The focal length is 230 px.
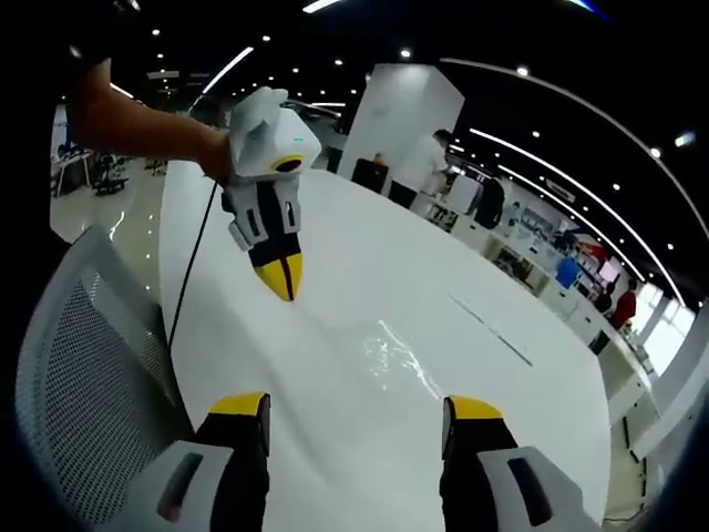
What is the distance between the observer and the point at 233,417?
0.243 feet

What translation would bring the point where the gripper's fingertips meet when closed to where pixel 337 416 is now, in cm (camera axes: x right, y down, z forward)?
(-3.0, 9.3, 10.3)

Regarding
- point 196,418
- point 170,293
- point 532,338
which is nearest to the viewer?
point 196,418

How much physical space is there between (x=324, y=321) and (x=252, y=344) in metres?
0.116

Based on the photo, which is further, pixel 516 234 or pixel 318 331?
pixel 516 234

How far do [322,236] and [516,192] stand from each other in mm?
5343

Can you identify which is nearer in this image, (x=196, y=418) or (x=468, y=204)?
(x=196, y=418)

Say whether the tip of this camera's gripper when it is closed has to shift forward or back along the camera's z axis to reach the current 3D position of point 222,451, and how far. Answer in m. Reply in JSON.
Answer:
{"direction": "back", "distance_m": 0.076}

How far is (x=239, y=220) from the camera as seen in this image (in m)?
0.198

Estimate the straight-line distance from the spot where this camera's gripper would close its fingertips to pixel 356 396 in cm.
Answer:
15.5

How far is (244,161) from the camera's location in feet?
0.517

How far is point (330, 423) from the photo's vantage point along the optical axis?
0.220m

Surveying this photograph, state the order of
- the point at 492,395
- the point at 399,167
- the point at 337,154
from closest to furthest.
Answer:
the point at 492,395 → the point at 399,167 → the point at 337,154

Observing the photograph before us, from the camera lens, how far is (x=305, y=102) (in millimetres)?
4291

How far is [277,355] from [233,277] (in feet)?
0.561

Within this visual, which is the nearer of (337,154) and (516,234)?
(516,234)

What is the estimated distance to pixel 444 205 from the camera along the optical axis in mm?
2292

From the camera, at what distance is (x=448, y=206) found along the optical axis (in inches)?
89.55

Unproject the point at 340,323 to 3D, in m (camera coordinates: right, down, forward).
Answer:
(-0.021, 0.061, 0.358)

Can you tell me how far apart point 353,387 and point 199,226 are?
1.593 ft

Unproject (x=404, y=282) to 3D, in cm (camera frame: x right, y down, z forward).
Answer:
(11.8, -0.3, 53.4)

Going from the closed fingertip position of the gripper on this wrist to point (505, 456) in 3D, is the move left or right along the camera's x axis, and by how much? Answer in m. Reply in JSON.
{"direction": "right", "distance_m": 0.038}

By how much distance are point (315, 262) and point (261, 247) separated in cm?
26.3

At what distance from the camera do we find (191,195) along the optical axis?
1.915 feet

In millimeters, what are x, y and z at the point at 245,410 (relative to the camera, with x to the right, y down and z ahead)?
(-45, 53, 80)

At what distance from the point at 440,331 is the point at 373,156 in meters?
2.664

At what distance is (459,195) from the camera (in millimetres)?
2186
